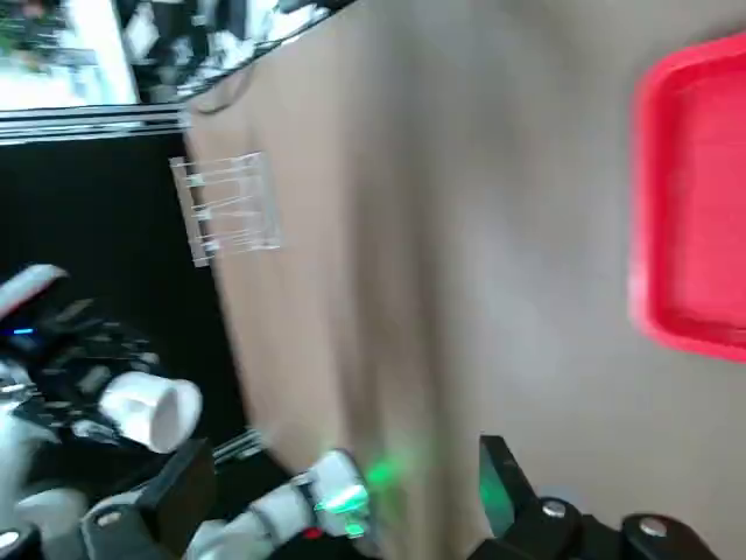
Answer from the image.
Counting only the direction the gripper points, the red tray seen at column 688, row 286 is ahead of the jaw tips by 11.0 in.
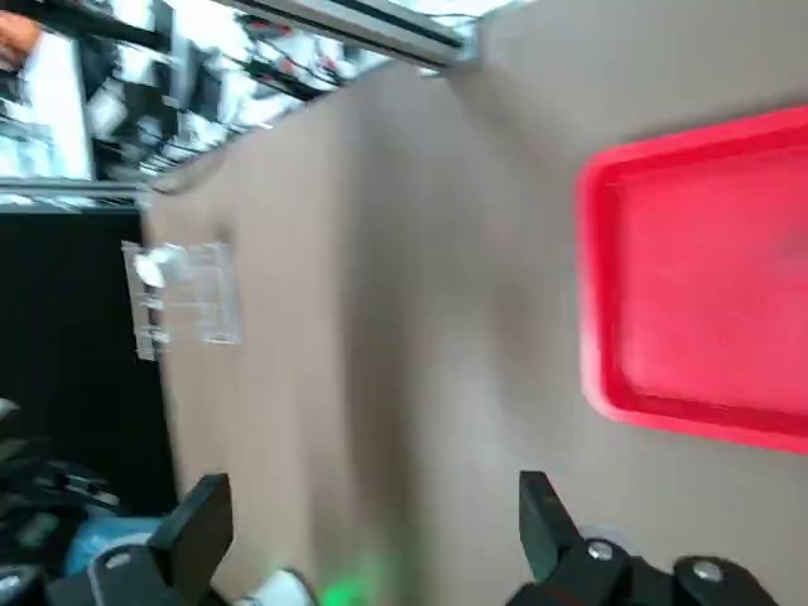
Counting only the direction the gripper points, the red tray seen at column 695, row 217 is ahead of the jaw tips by 11.5 in.
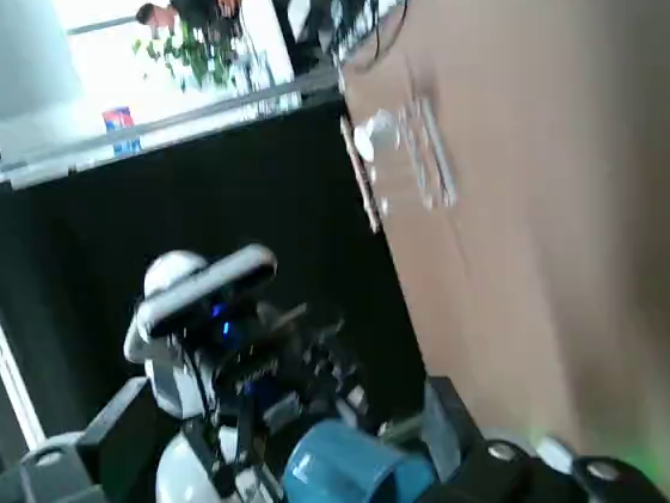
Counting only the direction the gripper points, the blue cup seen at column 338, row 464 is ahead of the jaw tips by 1.0 in.
